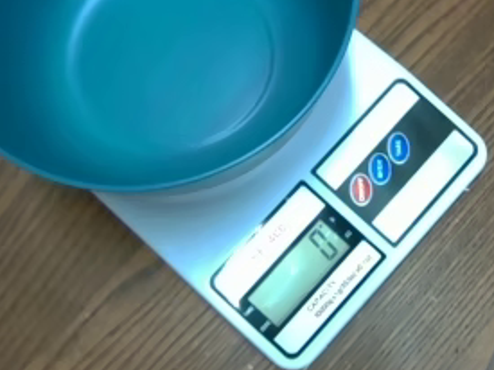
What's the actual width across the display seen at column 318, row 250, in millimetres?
21 millimetres, roughly.

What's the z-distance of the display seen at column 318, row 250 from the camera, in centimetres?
That's 28.4 centimetres.

